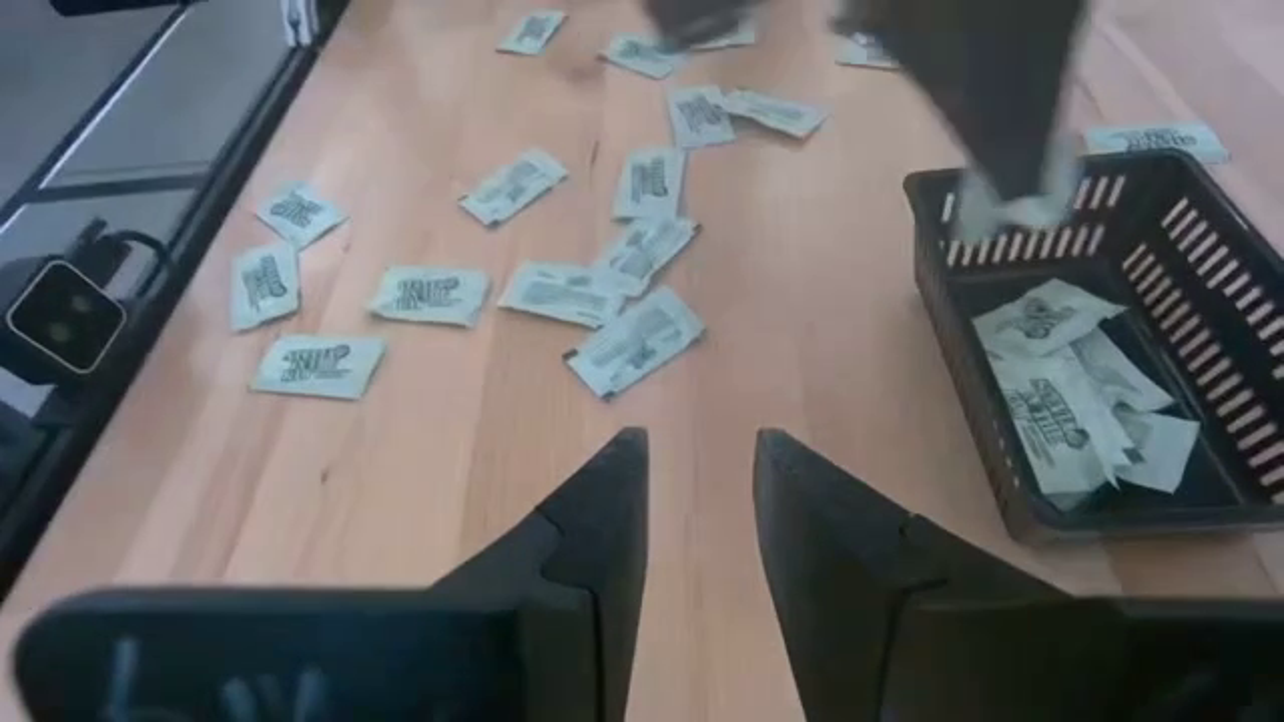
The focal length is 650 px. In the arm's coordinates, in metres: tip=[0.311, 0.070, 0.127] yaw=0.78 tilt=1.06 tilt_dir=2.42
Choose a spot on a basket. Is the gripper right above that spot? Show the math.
Basket: pixel (1156, 247)
Spot straight below the gripper: (726, 684)
Error right in the image ≈ 0.196 m
Error up in the image ≈ 0.155 m
Image right, in the arm's axes = (cos(yaw), sin(yaw)) = (cos(0.78), sin(0.78)) = (0.711, 0.703)
Image up, in the arm's axes = (-sin(yaw), cos(yaw)) = (-0.703, 0.711)
Move = error right * image right + error up * image up = 0.196 * (0.711, 0.703) + 0.155 * (-0.703, 0.711) = (0.030, 0.248) m
Goal = tip + move = (0.311, 0.070) + (0.030, 0.248) = (0.341, 0.318) m
Distance to move = sqrt(0.030^2 + 0.248^2) = 0.250 m
Lined up (within 0.02 m)? 0.250 >= 0.02, so no
